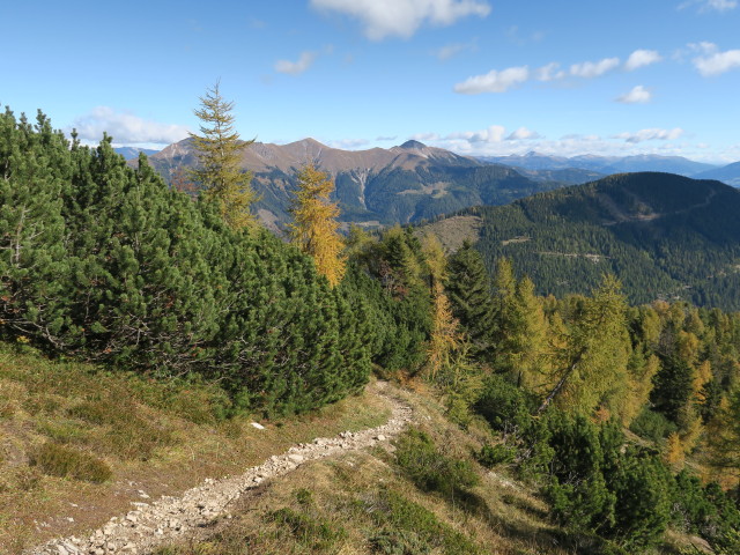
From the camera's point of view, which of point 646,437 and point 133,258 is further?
point 646,437

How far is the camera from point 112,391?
11648 millimetres

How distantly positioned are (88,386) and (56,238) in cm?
430

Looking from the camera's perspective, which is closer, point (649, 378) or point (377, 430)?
point (377, 430)

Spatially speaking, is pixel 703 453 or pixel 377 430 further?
pixel 703 453

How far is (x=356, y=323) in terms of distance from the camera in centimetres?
2072

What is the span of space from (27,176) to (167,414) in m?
7.71

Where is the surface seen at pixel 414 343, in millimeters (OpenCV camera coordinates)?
(3886, 5804, 34250)

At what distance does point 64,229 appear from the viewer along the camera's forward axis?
33.6 ft

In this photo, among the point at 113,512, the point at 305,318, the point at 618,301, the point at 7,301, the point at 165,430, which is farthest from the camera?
the point at 618,301

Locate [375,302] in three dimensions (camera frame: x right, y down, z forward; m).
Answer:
(0.44, 2.10, 33.16)

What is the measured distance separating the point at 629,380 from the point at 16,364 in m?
67.5

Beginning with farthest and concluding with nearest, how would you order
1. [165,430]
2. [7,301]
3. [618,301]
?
[618,301]
[165,430]
[7,301]

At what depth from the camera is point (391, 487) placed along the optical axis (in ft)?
43.0

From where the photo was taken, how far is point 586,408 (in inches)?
1220

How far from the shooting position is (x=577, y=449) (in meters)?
18.2

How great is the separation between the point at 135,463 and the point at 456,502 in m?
10.7

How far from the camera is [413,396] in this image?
27.8m

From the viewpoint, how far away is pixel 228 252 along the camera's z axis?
45.8 feet

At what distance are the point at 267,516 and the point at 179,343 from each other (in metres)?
5.84

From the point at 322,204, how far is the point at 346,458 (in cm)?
1781

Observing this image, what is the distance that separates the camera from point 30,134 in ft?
38.9

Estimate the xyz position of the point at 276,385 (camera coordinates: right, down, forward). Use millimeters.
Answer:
(-3519, 4088, 14836)
